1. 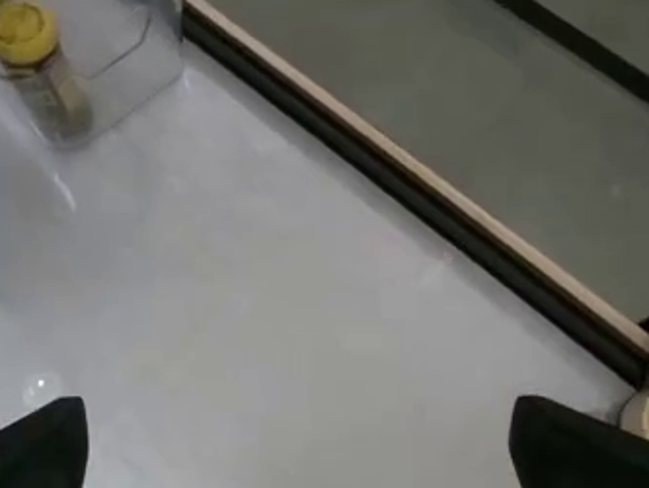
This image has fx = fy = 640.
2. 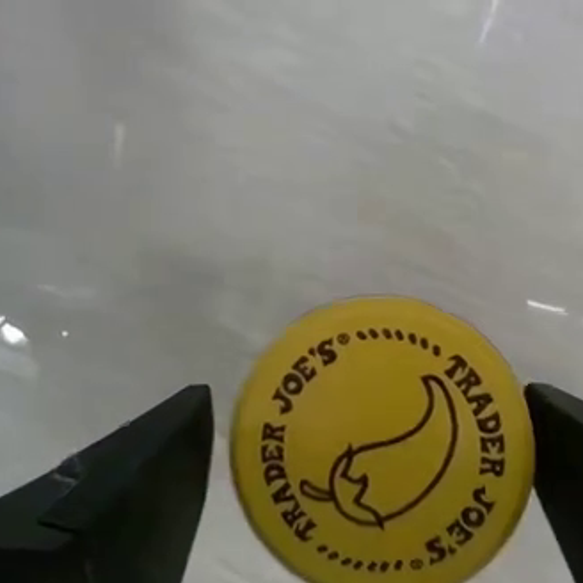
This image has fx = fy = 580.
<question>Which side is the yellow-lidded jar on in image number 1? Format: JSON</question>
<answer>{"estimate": "left"}</answer>
